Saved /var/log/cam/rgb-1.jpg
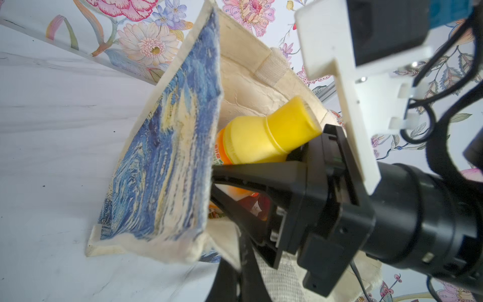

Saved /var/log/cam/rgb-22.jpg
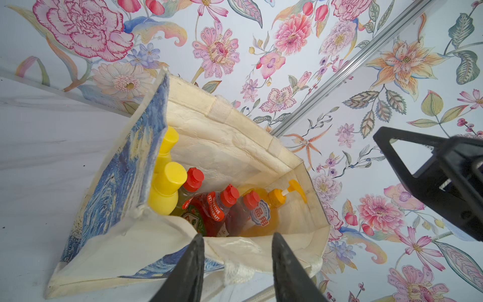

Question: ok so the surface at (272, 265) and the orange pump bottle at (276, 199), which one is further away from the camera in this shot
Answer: The orange pump bottle at (276, 199)

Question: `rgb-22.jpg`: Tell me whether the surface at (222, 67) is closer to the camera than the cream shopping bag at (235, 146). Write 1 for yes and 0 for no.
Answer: 0

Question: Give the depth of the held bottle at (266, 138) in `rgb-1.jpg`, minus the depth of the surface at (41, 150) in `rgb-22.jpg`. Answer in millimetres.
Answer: -203 millimeters

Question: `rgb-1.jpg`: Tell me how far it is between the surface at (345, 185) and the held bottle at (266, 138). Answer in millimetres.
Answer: Approx. 49 millimeters

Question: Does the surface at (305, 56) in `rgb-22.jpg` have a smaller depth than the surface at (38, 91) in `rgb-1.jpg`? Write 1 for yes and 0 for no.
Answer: 0

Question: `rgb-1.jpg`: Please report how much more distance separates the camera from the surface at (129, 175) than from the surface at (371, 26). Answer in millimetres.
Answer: Approx. 106 millimeters

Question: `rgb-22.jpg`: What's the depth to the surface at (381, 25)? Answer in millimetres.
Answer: Approx. 647 millimeters

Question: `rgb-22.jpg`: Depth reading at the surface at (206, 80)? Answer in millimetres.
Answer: Approx. 553 millimeters

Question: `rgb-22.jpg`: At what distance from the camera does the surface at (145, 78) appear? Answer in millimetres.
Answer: Approx. 477 millimeters

